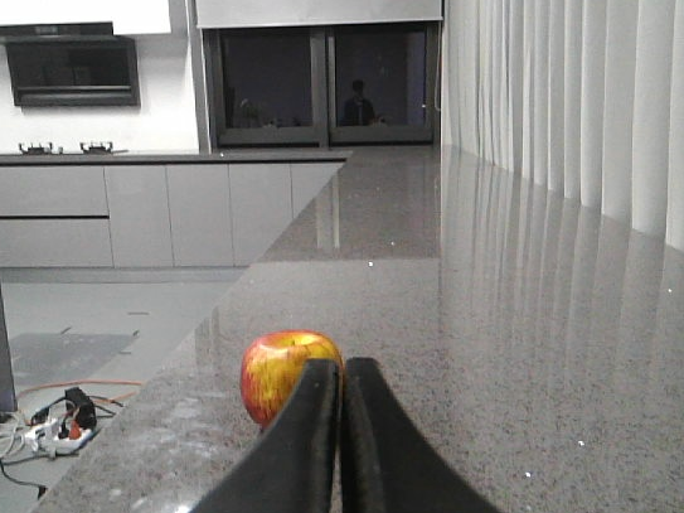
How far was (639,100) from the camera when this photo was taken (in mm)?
1104

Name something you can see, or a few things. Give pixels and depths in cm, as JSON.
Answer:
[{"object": "apple", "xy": [280, 373], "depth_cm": 40.7}, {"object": "countertop", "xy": [546, 381], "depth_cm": 50.8}]

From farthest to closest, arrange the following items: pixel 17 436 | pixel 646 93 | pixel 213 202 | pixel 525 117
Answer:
pixel 213 202, pixel 17 436, pixel 525 117, pixel 646 93

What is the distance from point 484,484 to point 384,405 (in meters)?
0.299

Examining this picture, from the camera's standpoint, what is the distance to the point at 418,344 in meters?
0.597

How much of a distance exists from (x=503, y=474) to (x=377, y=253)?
622 mm

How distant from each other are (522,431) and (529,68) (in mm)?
1720

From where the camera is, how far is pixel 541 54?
1.811m

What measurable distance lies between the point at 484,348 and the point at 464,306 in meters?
0.126

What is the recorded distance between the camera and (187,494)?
0.369 metres

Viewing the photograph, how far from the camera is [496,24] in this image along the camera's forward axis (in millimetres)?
2454

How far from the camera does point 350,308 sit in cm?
71.3

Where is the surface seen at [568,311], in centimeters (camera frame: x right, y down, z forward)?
(24.5, 6.0, 67.8)

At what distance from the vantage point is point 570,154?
1.550m

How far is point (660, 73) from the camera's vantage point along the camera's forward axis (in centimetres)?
104.4

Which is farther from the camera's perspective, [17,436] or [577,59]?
[17,436]

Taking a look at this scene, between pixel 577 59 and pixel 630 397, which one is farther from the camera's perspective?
pixel 577 59

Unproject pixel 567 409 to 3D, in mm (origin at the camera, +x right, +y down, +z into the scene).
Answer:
(166, 112, 462)
